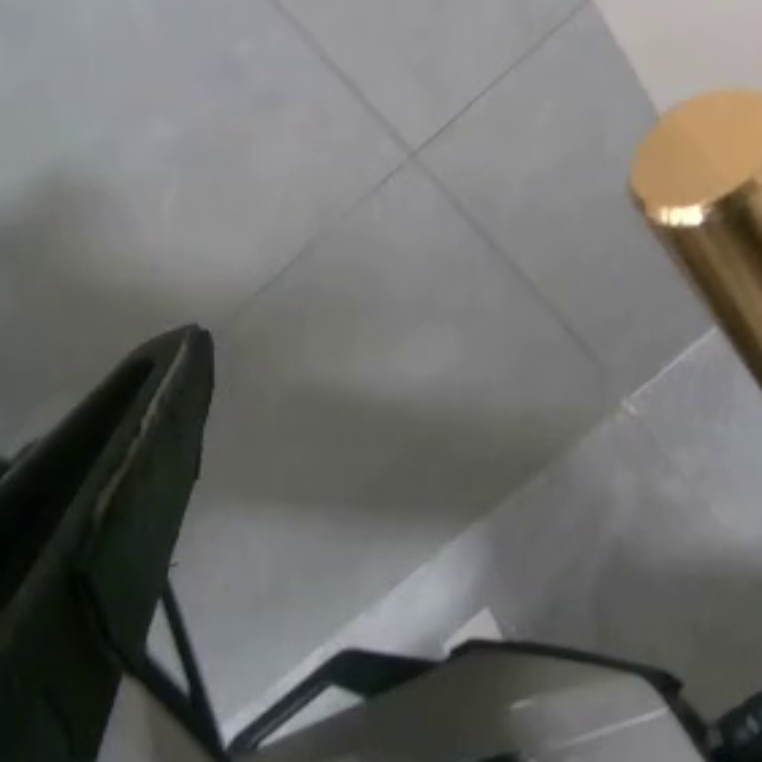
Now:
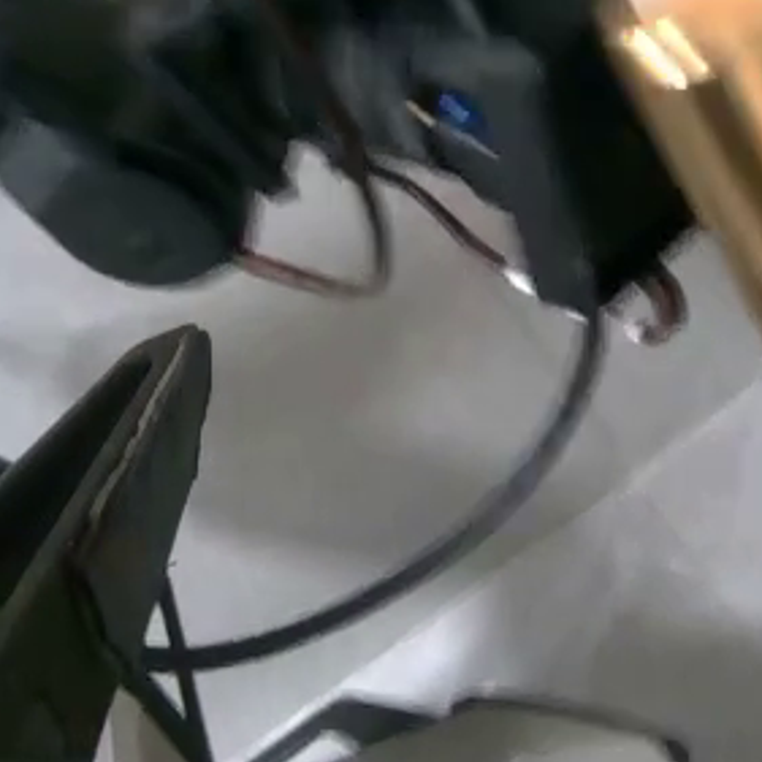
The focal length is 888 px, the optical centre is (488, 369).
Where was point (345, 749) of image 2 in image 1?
[349, 701]
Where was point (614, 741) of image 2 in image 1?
[608, 679]
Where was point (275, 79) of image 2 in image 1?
moved
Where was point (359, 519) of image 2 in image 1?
[353, 466]
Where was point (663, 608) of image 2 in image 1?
[657, 536]
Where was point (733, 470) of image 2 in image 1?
[721, 396]
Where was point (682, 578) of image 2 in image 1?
[675, 506]
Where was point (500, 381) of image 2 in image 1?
[485, 322]
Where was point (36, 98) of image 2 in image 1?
moved
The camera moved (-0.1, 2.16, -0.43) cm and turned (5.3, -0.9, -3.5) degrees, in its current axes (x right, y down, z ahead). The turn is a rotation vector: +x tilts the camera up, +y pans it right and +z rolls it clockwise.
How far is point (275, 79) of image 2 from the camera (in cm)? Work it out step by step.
In image 1: it moved, so can't triangulate
Estimated depth ≈ 23.7 cm
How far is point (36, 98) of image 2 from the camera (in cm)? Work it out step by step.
In image 1: it moved, so can't triangulate
Estimated depth ≈ 23.8 cm
